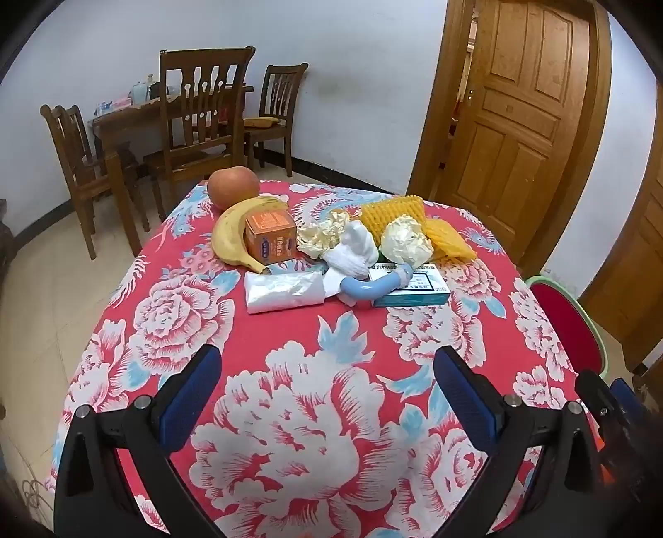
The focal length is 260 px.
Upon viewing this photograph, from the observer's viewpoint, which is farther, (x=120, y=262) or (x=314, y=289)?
(x=120, y=262)

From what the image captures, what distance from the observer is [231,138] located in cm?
100.2

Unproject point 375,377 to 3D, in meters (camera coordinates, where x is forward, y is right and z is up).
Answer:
(0.195, 0.038, -0.084)

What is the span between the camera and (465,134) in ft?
4.41

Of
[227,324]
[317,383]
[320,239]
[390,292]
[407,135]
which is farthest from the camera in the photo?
[407,135]

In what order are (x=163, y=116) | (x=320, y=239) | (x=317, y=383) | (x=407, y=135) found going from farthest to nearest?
(x=407, y=135) → (x=163, y=116) → (x=320, y=239) → (x=317, y=383)

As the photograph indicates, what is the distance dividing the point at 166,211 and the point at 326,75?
1395 millimetres

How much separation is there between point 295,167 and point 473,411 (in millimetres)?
2126

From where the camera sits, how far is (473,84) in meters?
1.12

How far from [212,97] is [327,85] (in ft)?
3.17

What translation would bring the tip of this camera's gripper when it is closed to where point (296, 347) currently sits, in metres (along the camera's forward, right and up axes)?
(0.078, -0.028, -0.026)

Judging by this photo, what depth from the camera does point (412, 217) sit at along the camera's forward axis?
295mm

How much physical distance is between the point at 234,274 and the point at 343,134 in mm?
1627

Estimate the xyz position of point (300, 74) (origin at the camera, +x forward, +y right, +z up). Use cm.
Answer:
(137.5, -20.3, 140.3)

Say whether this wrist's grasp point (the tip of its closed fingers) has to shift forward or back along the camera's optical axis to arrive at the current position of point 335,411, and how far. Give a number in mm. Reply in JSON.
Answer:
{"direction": "forward", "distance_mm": 39}

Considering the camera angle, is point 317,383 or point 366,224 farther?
point 366,224

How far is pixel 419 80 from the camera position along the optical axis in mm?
1062

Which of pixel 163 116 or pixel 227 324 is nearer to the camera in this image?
pixel 227 324

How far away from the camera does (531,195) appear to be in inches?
45.37

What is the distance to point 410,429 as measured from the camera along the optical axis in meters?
0.16

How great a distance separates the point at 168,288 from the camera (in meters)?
0.23

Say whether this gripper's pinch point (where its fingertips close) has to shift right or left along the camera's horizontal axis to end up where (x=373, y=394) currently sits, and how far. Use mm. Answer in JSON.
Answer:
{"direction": "right", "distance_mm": 34}

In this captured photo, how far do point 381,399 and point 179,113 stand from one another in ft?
3.71

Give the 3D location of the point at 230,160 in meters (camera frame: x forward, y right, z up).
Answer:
(1.068, -0.473, 0.545)

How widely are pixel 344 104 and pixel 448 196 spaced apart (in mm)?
981

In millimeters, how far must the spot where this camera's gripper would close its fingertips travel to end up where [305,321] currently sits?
101

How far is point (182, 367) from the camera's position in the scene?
0.17 meters
